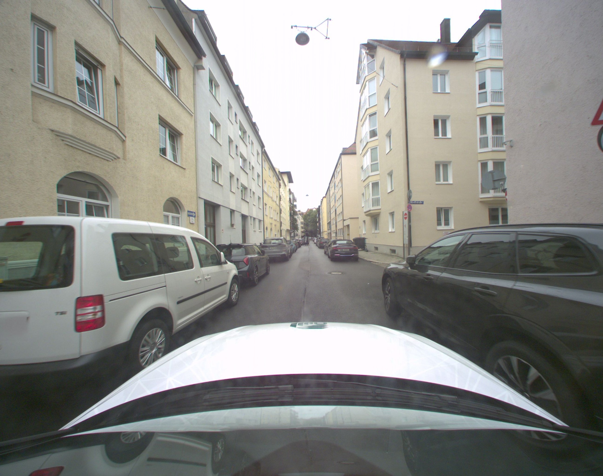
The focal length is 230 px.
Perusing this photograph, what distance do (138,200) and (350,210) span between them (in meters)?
31.0

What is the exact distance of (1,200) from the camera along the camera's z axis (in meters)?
4.35

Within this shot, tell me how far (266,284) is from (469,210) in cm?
1336

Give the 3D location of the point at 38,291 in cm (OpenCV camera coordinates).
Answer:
(-238, 48, 201)

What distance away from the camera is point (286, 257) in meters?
16.2

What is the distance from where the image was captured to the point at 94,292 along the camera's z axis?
6.89 feet

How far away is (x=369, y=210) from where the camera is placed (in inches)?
746

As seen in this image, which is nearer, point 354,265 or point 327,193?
point 354,265

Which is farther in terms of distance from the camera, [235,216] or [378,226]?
[378,226]

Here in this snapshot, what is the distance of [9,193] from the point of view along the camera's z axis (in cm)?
448

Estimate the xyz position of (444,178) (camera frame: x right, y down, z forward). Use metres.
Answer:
(8.69, -3.62, 14.13)

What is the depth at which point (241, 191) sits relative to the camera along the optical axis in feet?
64.9

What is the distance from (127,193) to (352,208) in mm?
31598

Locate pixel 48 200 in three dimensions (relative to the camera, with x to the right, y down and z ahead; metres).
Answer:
(-5.87, -0.82, 5.15)

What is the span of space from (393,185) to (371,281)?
10050 millimetres

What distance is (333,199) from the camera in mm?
49940

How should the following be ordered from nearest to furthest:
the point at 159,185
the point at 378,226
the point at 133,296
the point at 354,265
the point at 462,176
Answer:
the point at 133,296 → the point at 159,185 → the point at 354,265 → the point at 462,176 → the point at 378,226

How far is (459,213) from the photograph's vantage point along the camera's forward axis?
541 inches

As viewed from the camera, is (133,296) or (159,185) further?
(159,185)

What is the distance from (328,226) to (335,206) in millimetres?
20409

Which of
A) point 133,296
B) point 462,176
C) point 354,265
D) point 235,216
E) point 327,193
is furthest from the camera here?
point 327,193

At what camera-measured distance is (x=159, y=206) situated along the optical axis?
9002 mm

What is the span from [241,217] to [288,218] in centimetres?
4072
